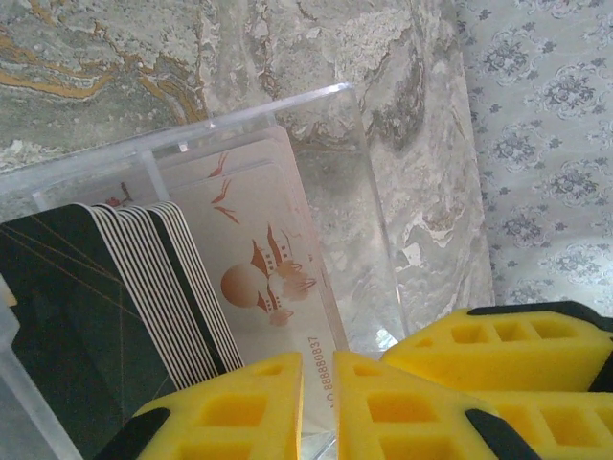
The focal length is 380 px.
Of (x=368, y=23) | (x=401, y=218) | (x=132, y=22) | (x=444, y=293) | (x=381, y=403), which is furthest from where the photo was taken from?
(x=444, y=293)

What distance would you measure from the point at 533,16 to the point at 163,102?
0.486 meters

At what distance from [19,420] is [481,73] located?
0.560 metres

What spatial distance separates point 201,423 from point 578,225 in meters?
0.582

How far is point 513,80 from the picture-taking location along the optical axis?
0.476 meters

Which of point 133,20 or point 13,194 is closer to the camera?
point 13,194

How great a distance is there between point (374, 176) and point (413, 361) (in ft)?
0.551

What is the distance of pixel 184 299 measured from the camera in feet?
0.274

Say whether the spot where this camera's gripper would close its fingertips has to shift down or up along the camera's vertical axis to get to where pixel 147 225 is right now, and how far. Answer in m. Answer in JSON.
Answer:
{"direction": "up", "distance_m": 0.036}

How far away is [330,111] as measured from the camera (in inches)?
8.56

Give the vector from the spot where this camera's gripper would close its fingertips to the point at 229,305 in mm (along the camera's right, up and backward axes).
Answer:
(-23, 15, -7)

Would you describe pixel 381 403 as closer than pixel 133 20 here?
Yes

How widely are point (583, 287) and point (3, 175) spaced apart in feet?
2.113

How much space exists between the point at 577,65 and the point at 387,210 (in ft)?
1.162

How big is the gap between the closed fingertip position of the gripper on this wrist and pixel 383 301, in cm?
18.0

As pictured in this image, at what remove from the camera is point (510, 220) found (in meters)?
0.548

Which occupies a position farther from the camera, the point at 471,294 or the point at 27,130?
the point at 471,294

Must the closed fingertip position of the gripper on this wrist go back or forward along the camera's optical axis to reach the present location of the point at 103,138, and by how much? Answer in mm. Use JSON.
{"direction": "forward", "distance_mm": 25}

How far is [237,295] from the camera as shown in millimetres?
100

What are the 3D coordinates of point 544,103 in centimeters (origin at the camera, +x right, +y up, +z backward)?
(29.4, 16.1, -46.8)

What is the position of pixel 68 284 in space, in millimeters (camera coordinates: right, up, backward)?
(-47, -10, -73)

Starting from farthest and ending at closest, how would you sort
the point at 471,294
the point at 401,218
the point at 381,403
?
the point at 471,294 → the point at 401,218 → the point at 381,403

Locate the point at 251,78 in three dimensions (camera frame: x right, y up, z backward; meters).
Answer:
(-0.027, 0.069, -0.169)

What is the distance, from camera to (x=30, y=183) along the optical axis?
0.102 m

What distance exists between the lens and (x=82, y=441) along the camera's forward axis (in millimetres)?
82

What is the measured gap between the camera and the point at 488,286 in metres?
0.506

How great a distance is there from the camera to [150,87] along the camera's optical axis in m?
0.131
